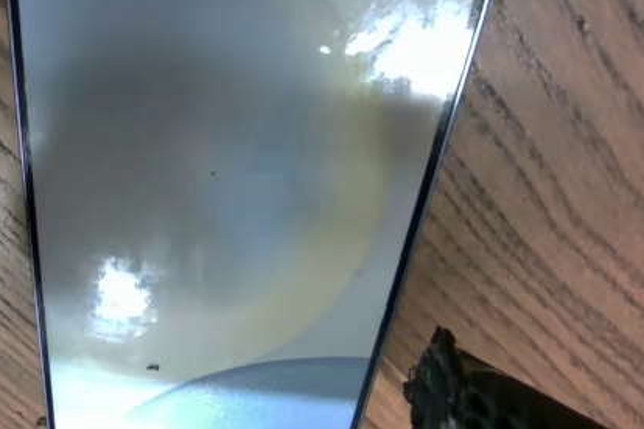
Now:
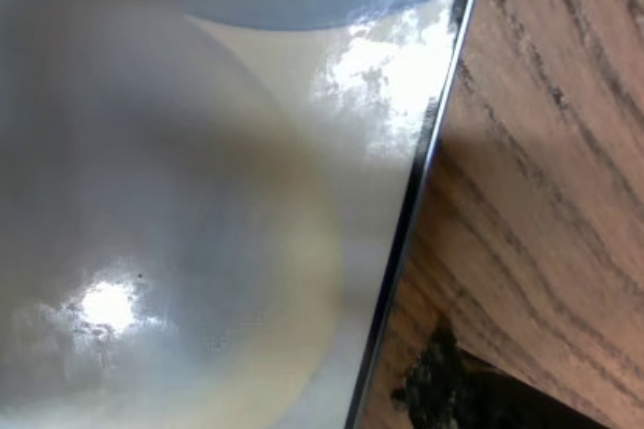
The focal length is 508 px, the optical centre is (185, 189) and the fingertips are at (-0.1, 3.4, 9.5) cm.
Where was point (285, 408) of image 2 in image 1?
[330, 302]
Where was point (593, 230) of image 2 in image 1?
[608, 148]
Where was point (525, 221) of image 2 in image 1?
[547, 138]
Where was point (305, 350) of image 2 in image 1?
[352, 245]
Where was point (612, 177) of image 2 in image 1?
[626, 98]
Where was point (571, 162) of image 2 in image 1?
[591, 84]
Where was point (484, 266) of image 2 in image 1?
[510, 180]
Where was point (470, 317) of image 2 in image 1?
[496, 228]
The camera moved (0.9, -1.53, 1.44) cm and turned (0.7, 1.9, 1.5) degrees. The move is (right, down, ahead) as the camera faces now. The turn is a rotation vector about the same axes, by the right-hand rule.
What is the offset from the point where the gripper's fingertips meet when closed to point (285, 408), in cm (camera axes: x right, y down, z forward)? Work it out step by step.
Match in image 1: (330, 302)
Lens distortion: small
With the camera's turn undone = (330, 302) rotated by (-0.7, -1.9, -1.5) degrees = (315, 304)
Disparity in y = 304 - 408 = -104 px
Pixels from centre = 304 - 189 = 115 px
Depth = (focal length × move down - pixels from centre × move ahead) / disparity = (508 × (-1.53) - 115 × 1.44) / (-104) = (-777.24 - 165.6) / (-104) = -942.84 / (-104) = 9.1 cm
Right of the camera = (x - centre x) × depth / focal length = (285 - 185) × 9.1 / 508 = 1.8 cm
Down from the camera = (y - centre y) × depth / focal length = (408 - 189) × 9.1 / 508 = 3.9 cm
From the fingertips = (right, down, depth) - fingertips = (1.8, 3.9, 9.1) - (-0.1, 3.4, 9.5) = (1.9, 0.5, -0.4) cm
Between the fingers? yes
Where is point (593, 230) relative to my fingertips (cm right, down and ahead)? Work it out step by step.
Match in image 1: (608, 148)
Lens distortion: small
With the camera's turn undone = (608, 148) rotated by (-0.7, -1.9, -1.5) degrees = (579, 145)
Disparity in y = 145 - 230 = -85 px
Pixels from centre = 145 - 189 = -44 px
Depth = (focal length × move down - pixels from centre × move ahead) / disparity = (508 × (-1.53) - (-44) × 1.44) / (-85) = (-777.24 - (-63.36)) / (-85) = -713.88 / (-85) = 8.4 cm
Right of the camera ≈ 6.9 cm
Down from the camera ≈ 0.7 cm
From the fingertips = (right, down, depth) - fingertips = (6.9, 0.7, 8.4) - (-0.1, 3.4, 9.5) = (7.0, -2.7, -1.1) cm
Between the fingers? no
